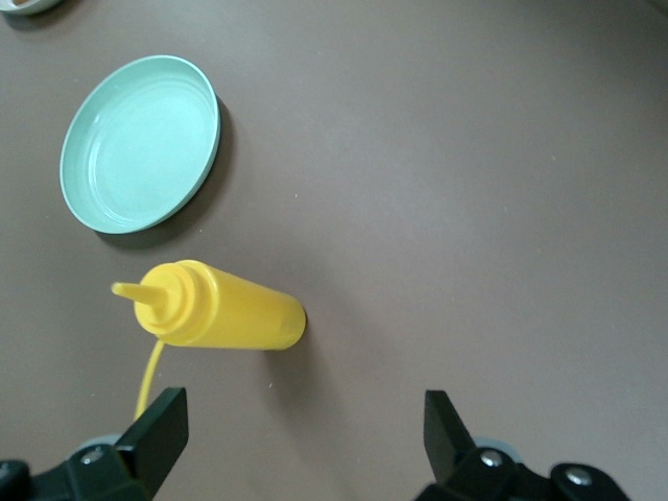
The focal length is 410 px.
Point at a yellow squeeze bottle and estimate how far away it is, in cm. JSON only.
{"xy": [191, 303], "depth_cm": 20.3}
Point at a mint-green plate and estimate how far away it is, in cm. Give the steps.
Location: (140, 146)
Edge pixels: (73, 213), (206, 79)
Span in the image = sqrt((206 - 73)^2 + (213 - 79)^2) = 189 px
True span ≈ 19.4 cm
Distance from the camera = focal length * true span / span in the image = 410 * 19.4 / 189 = 42.1 cm
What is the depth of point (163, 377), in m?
0.366
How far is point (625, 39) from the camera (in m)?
0.312
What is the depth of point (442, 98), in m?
0.346
